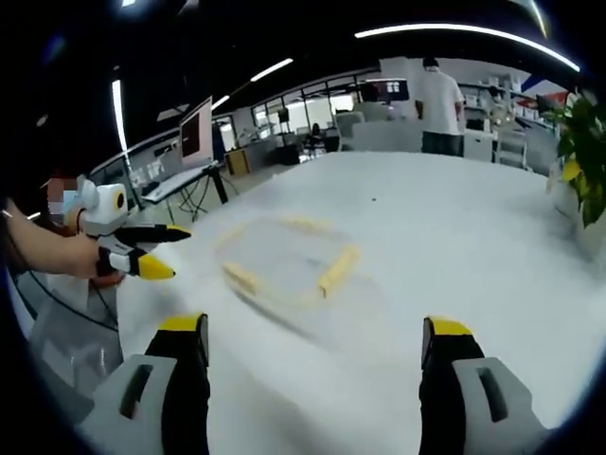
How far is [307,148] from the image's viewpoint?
5.145m

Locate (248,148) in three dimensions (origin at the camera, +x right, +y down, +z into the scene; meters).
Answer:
(-1.576, -2.090, 4.623)

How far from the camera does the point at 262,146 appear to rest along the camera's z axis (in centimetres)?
482.0

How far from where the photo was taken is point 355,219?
392 millimetres

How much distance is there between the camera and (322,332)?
20.0cm

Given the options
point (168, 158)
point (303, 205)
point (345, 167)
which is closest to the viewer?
point (303, 205)

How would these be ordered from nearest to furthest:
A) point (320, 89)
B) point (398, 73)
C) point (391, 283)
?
point (391, 283)
point (398, 73)
point (320, 89)

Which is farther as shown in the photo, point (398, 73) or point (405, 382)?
point (398, 73)

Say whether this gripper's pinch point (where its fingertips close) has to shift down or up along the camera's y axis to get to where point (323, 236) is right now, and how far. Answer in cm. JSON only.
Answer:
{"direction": "up", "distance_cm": 4.5}

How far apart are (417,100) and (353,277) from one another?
268.0cm

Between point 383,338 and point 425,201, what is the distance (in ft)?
1.124

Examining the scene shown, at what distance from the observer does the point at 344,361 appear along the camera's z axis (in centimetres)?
16.4

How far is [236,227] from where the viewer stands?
47.4 centimetres

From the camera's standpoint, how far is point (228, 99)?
15.366ft

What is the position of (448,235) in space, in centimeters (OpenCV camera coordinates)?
(23.4, 0.8, 28.5)

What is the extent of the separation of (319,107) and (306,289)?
573.8cm

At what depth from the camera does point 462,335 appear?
6.7 centimetres

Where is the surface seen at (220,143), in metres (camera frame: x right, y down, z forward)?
(-2.608, -2.512, 4.982)

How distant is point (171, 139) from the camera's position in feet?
13.750

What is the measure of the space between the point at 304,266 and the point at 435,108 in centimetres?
247.1

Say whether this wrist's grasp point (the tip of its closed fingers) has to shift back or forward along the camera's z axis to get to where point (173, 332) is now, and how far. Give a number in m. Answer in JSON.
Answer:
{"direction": "back", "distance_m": 0.056}

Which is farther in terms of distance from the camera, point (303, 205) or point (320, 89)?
point (320, 89)

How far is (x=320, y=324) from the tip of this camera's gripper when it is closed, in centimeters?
9.5

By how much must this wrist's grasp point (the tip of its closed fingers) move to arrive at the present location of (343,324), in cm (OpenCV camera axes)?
(2.4, 4.8, 7.5)

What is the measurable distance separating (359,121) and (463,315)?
7.361ft

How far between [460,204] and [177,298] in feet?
1.984

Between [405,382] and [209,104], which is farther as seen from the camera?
[209,104]
